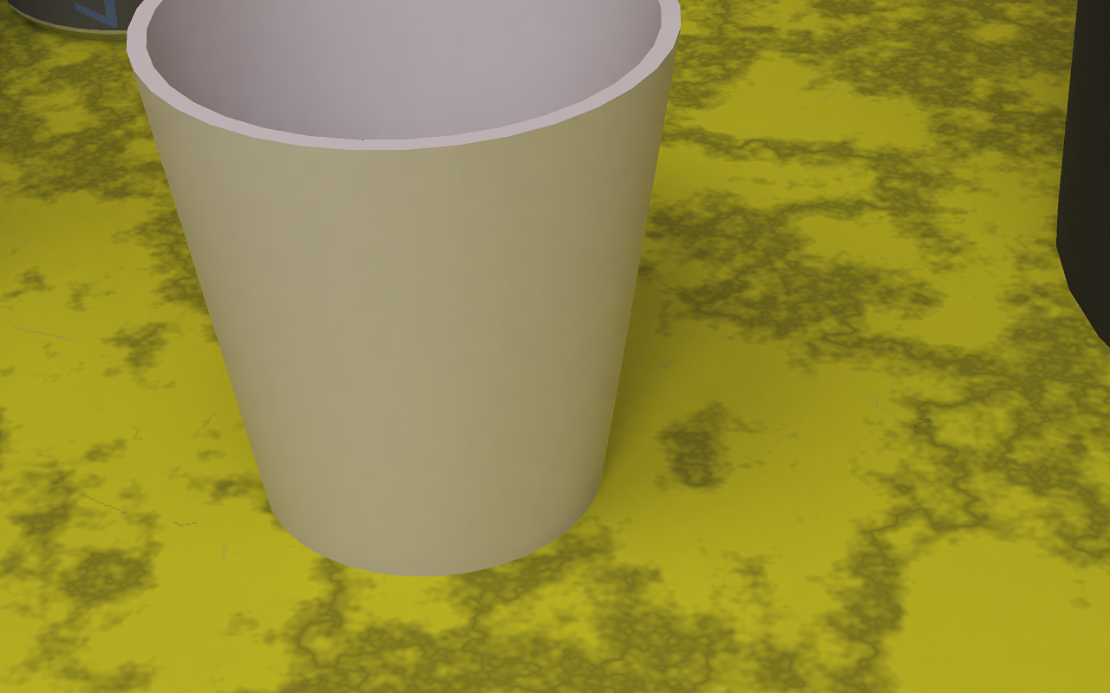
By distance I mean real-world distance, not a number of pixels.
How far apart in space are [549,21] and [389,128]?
1.43 inches

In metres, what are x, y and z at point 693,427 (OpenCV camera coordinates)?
(0.025, 0.015, 0.391)

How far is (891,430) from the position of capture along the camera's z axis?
389 millimetres

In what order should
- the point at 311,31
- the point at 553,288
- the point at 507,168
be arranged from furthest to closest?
the point at 311,31 > the point at 553,288 > the point at 507,168

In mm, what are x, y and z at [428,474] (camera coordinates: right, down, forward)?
(-20, 20, 341)

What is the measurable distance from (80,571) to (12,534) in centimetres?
1.7

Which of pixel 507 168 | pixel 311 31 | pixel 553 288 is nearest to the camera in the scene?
pixel 507 168

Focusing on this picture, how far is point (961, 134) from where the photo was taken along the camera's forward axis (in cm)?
48.1

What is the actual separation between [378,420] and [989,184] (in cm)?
18.2

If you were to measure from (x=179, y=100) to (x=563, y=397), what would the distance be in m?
0.077

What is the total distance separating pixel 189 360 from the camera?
41.2 cm

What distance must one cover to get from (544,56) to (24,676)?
135mm

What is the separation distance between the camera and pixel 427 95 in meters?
0.380

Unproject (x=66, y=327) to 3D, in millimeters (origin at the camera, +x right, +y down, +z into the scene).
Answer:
(-96, -4, 423)

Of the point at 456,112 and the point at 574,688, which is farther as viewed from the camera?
the point at 456,112

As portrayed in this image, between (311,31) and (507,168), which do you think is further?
(311,31)

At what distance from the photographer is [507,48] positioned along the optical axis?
37.3cm

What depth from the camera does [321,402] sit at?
0.335 m

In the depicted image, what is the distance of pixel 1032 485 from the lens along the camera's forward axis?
0.375 metres

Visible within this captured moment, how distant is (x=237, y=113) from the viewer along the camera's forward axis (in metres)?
0.363

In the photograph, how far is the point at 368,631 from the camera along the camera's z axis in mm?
346

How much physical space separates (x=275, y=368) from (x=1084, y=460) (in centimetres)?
14.6
